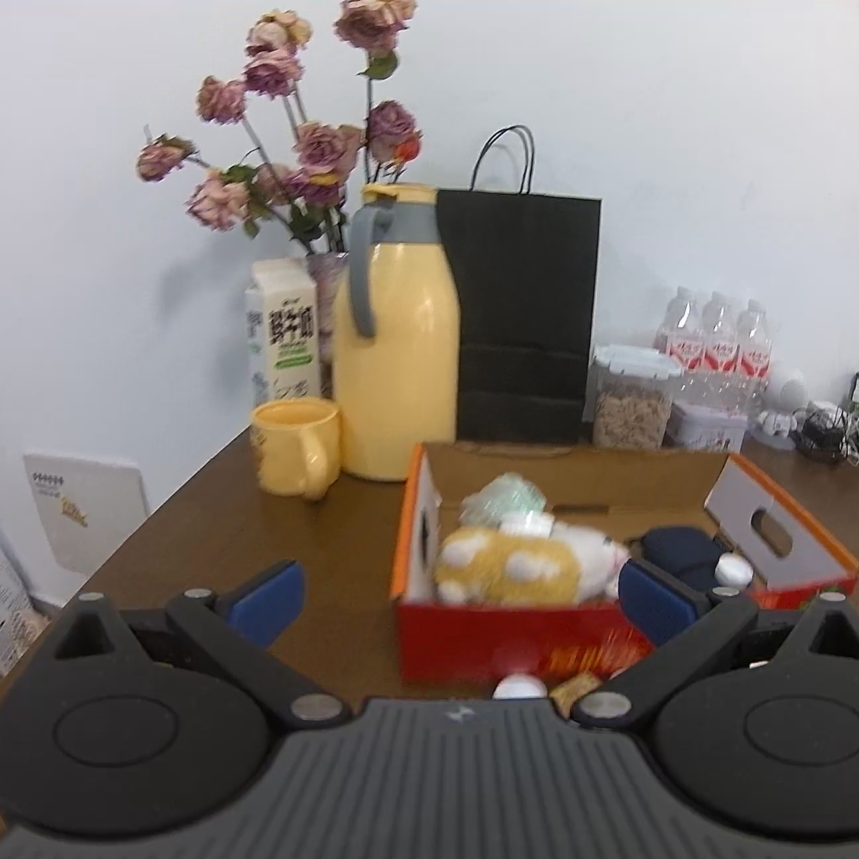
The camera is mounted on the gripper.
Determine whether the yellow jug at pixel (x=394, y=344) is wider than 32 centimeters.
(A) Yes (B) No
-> (B)
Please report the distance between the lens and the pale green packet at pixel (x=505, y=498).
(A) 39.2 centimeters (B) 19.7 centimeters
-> (A)
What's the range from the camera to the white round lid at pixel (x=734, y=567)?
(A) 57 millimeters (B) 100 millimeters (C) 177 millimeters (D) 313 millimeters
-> (D)
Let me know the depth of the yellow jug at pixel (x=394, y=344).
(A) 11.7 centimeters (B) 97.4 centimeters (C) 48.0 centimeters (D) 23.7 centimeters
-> (C)
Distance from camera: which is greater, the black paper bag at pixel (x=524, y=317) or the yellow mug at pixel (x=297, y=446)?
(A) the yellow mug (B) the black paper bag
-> (B)
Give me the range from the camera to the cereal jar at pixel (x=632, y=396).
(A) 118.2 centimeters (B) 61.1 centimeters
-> (B)
